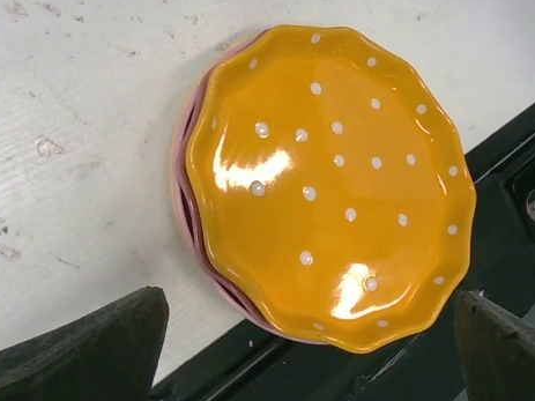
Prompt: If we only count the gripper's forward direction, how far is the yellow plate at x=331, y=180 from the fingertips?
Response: 5.5 in

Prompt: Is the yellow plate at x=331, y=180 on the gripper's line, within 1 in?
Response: no

